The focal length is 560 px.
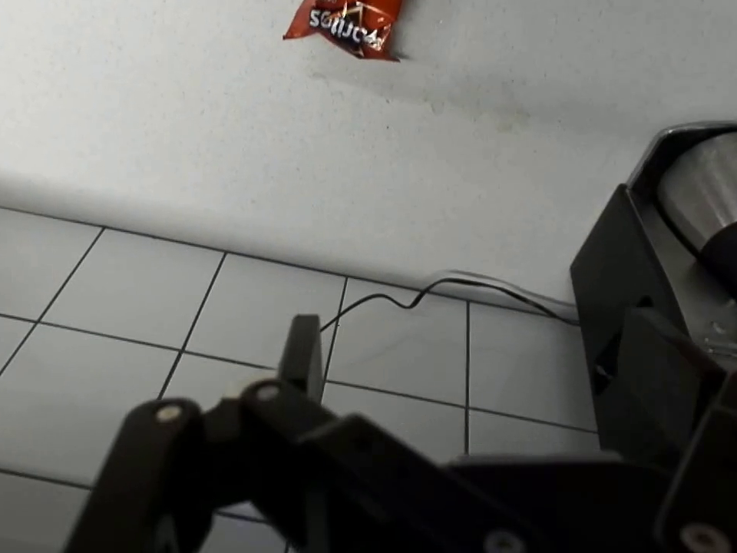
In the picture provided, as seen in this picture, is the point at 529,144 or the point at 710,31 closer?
the point at 710,31

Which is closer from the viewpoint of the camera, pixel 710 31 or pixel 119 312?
pixel 710 31

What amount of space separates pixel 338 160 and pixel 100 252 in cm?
41.5

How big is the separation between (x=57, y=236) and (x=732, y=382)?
3.139 ft

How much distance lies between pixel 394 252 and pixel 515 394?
0.902ft

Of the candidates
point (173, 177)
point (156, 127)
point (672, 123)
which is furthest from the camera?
point (173, 177)

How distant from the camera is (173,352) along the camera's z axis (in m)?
0.772

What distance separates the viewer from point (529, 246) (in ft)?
2.715

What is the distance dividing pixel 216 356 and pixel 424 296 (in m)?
0.343

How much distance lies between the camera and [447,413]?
30.60 inches

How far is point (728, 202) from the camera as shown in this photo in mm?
613

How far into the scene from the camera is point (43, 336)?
2.482 feet

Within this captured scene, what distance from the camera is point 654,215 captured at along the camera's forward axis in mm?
686

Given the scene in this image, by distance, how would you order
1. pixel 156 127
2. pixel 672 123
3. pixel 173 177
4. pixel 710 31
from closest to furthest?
pixel 710 31
pixel 672 123
pixel 156 127
pixel 173 177

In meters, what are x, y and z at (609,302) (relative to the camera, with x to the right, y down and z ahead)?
(0.298, 0.032, 0.697)

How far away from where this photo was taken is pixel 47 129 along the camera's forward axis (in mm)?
784

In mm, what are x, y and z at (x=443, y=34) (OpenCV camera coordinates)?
(83, -269, 621)

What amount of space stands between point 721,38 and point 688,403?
24.34 inches

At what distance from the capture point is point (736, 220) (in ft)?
1.972

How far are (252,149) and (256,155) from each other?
11mm

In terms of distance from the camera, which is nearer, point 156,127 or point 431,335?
point 156,127

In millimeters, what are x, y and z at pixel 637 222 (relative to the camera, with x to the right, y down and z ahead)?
(323, -65, 675)

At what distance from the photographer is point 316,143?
74.4cm
